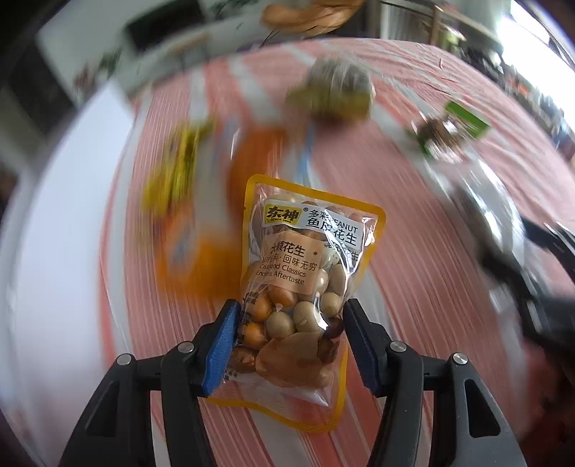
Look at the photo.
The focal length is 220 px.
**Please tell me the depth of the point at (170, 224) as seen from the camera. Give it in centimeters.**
16.4 centimeters.

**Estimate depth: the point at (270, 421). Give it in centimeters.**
10.2 centimeters.

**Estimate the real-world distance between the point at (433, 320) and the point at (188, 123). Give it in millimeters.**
321 millimeters.

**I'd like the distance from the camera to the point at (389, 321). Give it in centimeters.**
12.1 centimeters.

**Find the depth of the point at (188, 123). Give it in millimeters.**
238 millimeters.

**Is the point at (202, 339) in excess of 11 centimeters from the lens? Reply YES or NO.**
NO.

